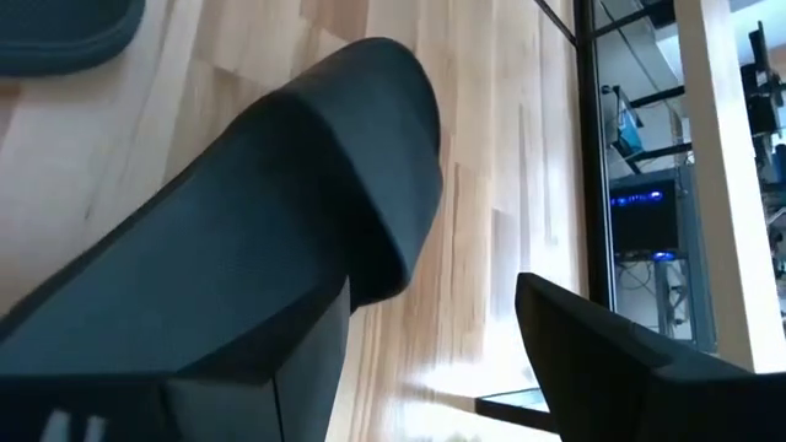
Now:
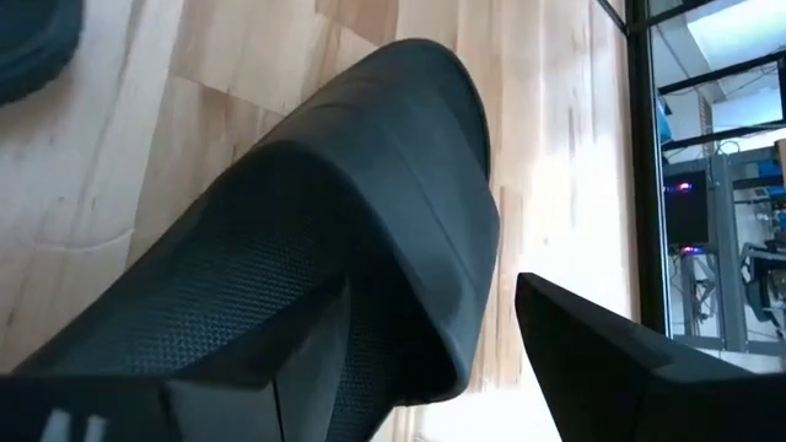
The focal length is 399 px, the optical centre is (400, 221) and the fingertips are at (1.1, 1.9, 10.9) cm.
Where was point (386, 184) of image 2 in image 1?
[358, 138]
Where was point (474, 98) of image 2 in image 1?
[428, 89]
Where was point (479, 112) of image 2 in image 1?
[431, 99]
